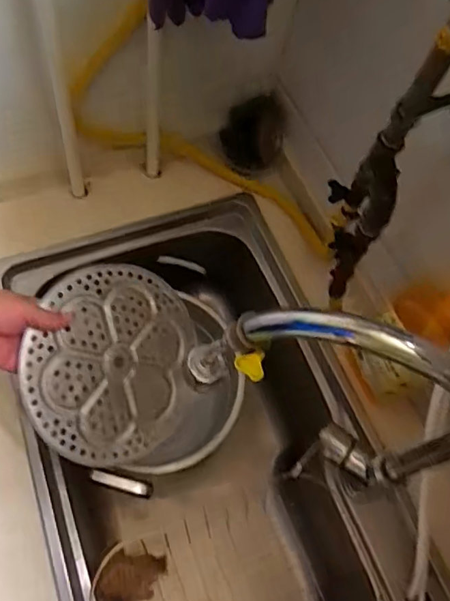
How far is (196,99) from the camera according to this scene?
2.424ft

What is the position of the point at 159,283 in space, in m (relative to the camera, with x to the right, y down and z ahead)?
(-0.089, -0.024, 0.684)

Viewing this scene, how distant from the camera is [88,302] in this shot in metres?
0.617

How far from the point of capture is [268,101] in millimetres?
809

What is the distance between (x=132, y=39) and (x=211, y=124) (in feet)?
0.714

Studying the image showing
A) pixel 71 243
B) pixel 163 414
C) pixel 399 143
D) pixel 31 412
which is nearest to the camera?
pixel 399 143

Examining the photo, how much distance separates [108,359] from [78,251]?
0.704 feet

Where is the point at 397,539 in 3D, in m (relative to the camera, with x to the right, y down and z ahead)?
(0.215, 0.300, 0.677)

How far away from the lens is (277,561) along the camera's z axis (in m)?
0.758

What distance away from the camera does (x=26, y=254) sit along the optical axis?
0.749 metres

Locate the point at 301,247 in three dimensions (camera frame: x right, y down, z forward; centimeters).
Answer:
(12.7, -9.0, 85.5)

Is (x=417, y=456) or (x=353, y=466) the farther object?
(x=353, y=466)

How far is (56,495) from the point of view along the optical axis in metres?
0.642

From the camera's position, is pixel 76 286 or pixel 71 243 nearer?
pixel 76 286

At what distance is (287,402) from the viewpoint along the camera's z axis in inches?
30.91

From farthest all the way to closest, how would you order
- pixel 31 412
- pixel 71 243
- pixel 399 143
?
pixel 71 243
pixel 31 412
pixel 399 143

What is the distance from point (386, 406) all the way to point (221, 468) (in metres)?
0.264

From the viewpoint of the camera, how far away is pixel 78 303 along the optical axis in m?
0.610

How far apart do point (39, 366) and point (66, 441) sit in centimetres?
9.5

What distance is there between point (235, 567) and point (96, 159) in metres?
0.654

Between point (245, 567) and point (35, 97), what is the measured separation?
74.2 centimetres

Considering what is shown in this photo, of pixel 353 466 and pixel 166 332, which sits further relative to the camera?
pixel 166 332

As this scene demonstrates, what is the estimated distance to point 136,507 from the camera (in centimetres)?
79.6
